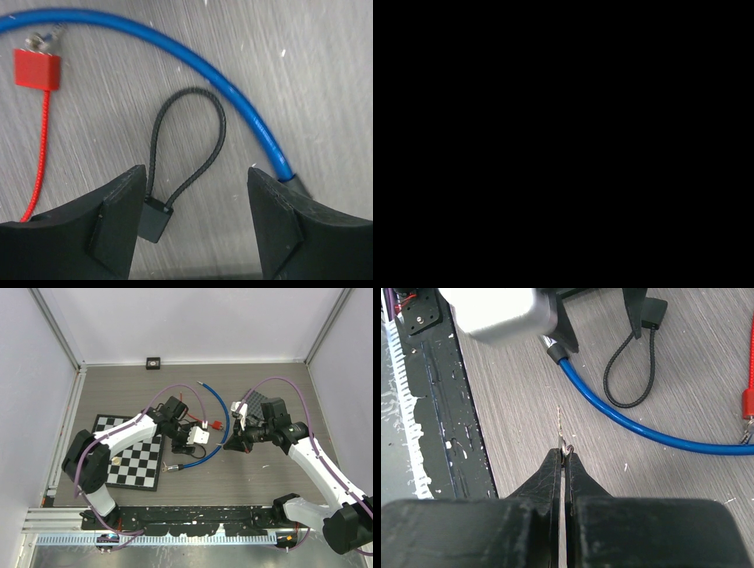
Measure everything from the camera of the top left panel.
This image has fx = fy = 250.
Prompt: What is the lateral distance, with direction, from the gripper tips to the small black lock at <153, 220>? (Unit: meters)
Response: Probably 0.037 m left.

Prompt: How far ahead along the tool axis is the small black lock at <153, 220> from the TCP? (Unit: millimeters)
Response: 5 mm ahead.

